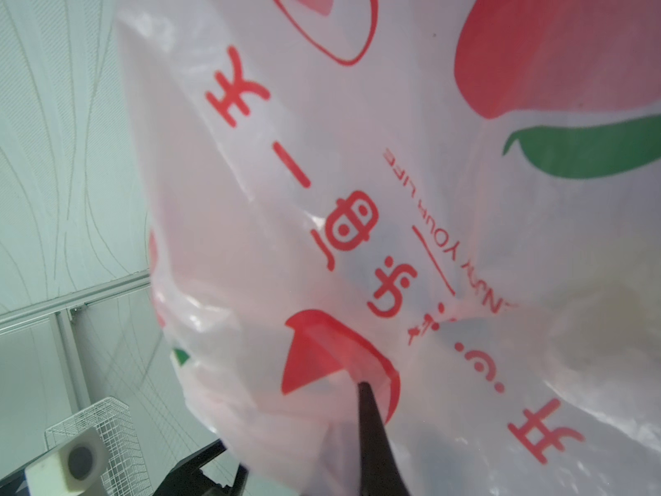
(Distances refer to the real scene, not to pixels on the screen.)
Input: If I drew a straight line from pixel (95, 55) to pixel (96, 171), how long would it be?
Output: 0.186 m.
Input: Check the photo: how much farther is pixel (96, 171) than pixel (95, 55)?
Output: 0.115 m.
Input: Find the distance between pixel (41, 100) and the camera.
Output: 0.399 m.
